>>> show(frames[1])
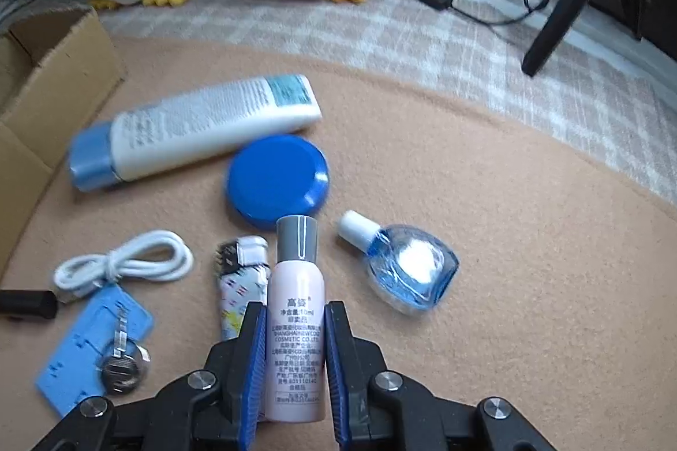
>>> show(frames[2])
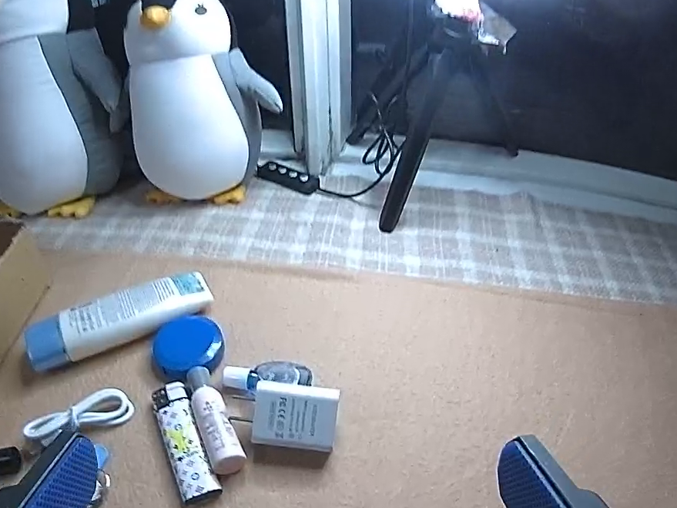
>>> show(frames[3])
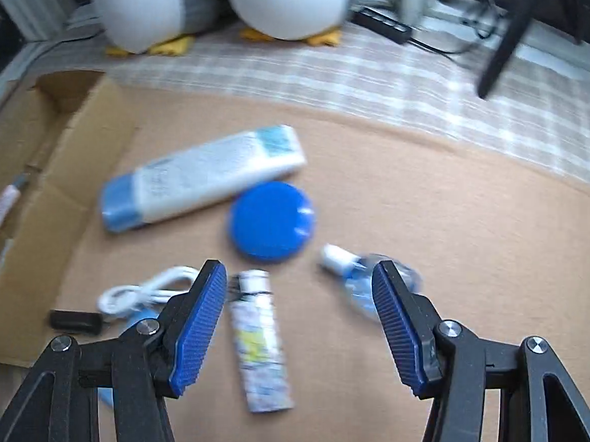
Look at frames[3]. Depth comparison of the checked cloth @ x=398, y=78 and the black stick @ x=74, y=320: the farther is the checked cloth.
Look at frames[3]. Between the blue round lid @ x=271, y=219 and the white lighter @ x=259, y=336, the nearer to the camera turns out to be the white lighter.
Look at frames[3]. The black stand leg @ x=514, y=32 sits 0.178 m from the camera.
